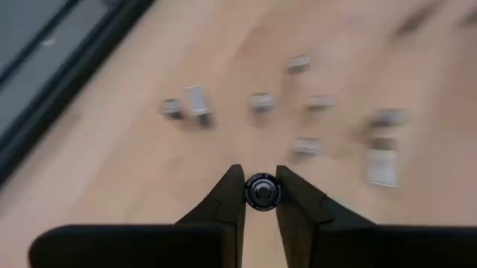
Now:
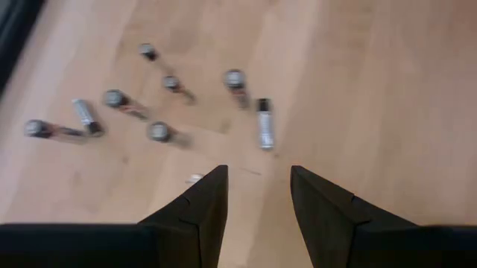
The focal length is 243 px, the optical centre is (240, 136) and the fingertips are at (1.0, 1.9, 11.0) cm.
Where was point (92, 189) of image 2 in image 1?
[189, 178]
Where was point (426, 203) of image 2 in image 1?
out of view
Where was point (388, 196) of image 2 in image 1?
out of view
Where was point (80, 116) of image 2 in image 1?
[196, 104]
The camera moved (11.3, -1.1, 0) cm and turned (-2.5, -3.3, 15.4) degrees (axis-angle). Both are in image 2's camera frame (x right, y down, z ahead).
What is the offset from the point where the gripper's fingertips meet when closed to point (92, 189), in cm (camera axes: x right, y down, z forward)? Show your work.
Match in image 1: (189, 178)
Lens distortion: small
Corrected for the turn = (189, 178) rotated by (2.5, 3.3, -15.4) degrees = (215, 177)
Disparity in x = 215 - 92 = 123 px
Pixels from centre = 215 - 240 = -25 px
Depth = (focal length × move right - pixels from centre × move ahead) / disparity = (243 × 11.3 - (-25) × 0) / 123 = (2745.9 - 0) / 123 = 2745.9 / 123 = 22.3 cm
Right of the camera ≈ -13.7 cm
Down from the camera ≈ 5.0 cm
From the fingertips = (right, down, depth) - fingertips = (-13.7, 5.0, 22.3) - (1.0, 1.9, 11.0) = (-14.7, 3.1, 11.3) cm
Between the fingers? no
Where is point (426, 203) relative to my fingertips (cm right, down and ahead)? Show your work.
Match in image 1: out of view, so can't triangulate
Depth by eye ≈ 17.7 cm
Right of the camera ≈ 13.8 cm
Down from the camera ≈ 5.0 cm
From the fingertips = (right, down, depth) - fingertips = (13.8, 5.0, 17.7) - (1.0, 1.9, 11.0) = (12.8, 3.1, 6.7) cm
Between the fingers? no
